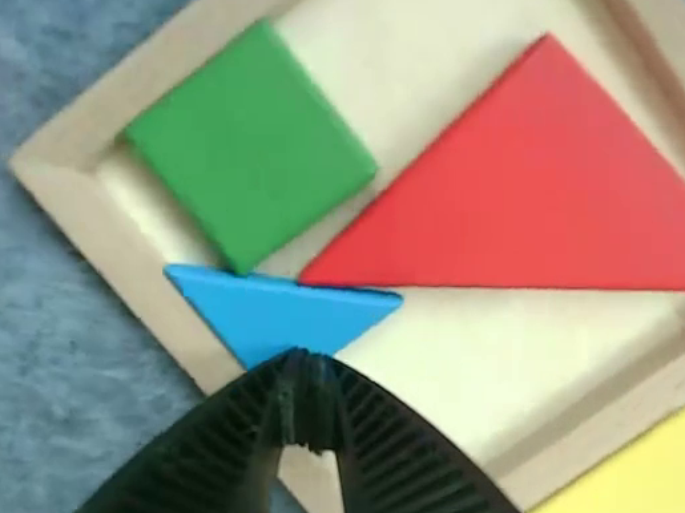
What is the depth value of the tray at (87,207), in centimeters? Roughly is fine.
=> 12 cm
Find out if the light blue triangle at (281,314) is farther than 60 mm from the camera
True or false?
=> True
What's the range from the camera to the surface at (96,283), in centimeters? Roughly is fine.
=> 13 cm
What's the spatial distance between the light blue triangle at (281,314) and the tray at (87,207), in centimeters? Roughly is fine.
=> 4 cm
